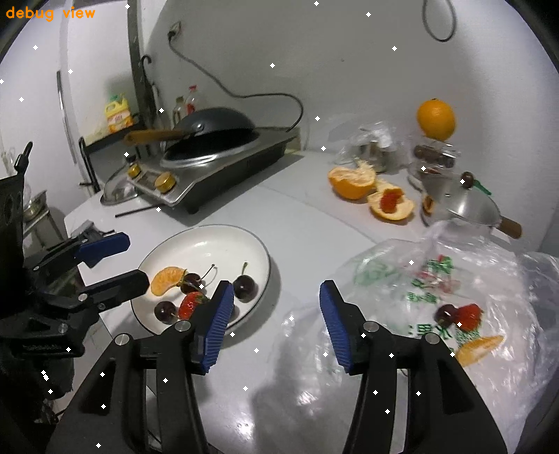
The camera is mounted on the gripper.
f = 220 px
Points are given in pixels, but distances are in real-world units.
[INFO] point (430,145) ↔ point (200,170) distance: 489 mm
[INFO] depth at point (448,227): 193 mm
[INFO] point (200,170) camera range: 384 mm
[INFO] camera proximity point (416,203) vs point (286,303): Point (286,303)
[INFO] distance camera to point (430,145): 355 mm
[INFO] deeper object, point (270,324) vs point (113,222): Point (113,222)
